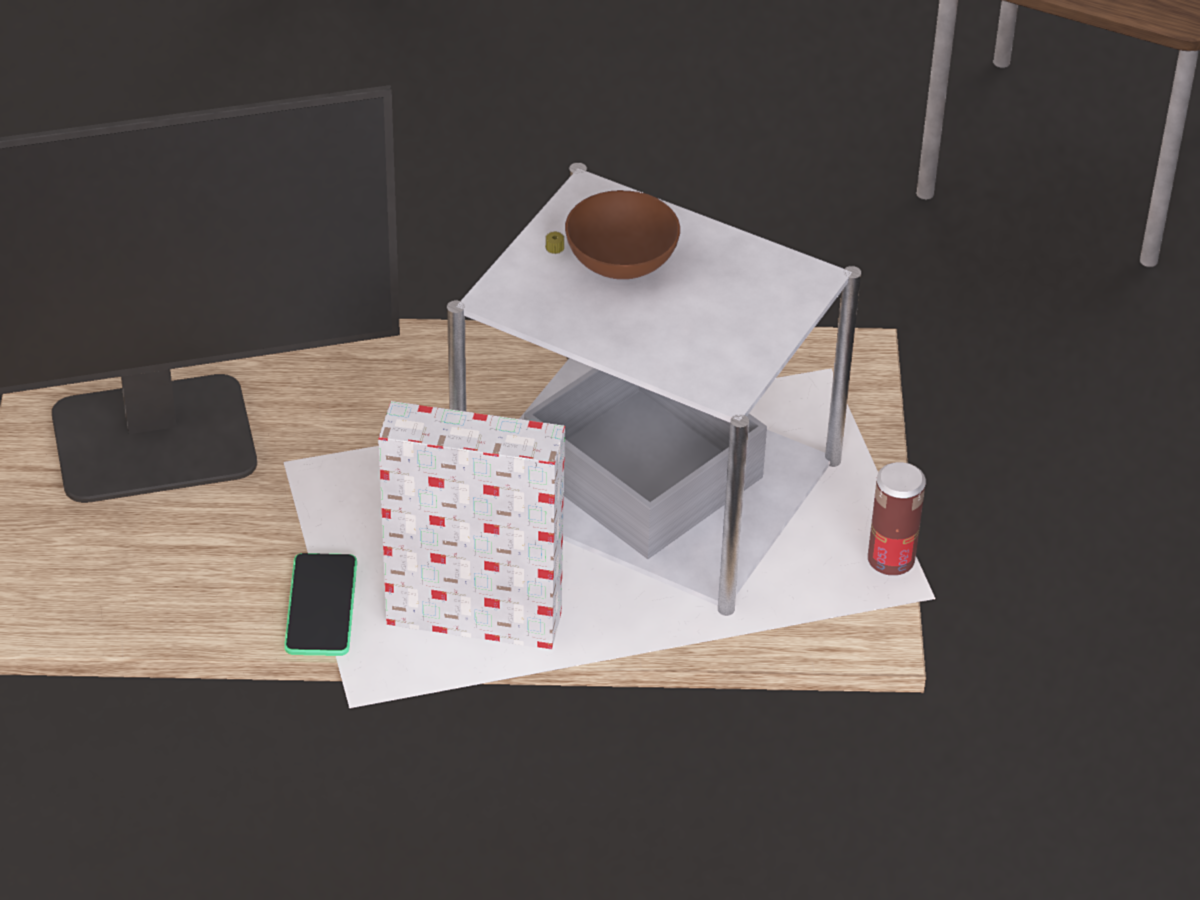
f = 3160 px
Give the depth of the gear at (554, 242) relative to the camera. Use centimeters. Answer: 342 cm.
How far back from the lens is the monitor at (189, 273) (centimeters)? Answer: About 346 cm from the camera.
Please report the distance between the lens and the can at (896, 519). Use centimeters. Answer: It's 343 cm away.
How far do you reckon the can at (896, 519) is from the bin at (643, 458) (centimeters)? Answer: Around 33 cm, point to point.
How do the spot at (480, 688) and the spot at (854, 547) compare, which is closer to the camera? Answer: the spot at (854, 547)
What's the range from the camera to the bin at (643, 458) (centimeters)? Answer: About 361 cm from the camera.
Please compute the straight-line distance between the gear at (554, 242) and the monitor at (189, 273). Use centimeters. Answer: 40 cm or so.
